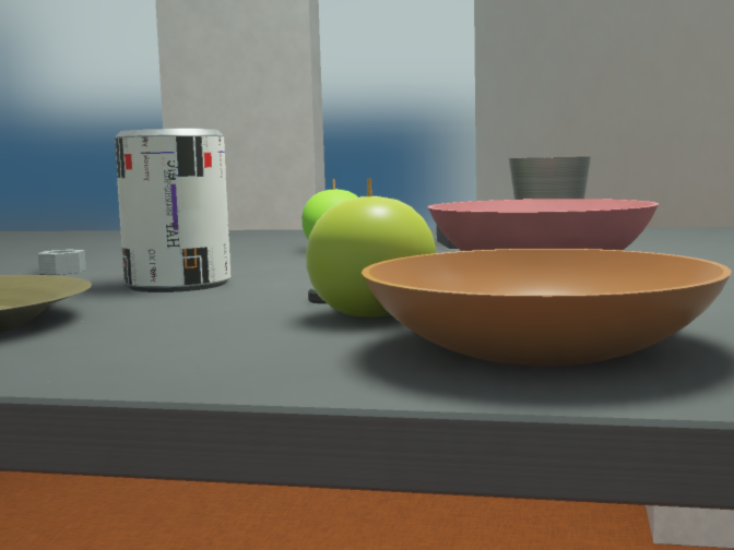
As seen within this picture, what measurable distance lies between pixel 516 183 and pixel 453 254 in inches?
16.30

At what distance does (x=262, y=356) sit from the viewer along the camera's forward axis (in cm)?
39.1

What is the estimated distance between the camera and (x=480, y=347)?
34.1 cm

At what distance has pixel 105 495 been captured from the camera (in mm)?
2298

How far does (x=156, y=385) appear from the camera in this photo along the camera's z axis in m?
0.345

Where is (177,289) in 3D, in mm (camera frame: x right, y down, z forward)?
(-129, 10, 594)

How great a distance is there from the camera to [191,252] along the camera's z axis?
1.940 feet

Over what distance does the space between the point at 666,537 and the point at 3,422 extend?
1812 mm

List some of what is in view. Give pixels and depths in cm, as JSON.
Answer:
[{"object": "bowl", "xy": [546, 317], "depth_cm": 31.2}, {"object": "can", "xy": [173, 208], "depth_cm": 58.4}, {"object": "nut", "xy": [61, 262], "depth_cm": 70.8}]

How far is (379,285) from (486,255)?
123 mm

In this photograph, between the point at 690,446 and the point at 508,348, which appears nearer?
the point at 690,446

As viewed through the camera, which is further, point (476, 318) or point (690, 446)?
point (476, 318)

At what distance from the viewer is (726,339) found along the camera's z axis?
1.293ft

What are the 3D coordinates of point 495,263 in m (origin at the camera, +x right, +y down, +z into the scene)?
(0.069, -0.006, 0.460)

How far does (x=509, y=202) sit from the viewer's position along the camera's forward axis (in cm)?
75.3

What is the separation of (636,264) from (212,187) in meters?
0.299

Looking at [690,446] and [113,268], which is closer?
[690,446]

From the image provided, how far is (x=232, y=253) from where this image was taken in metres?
0.835
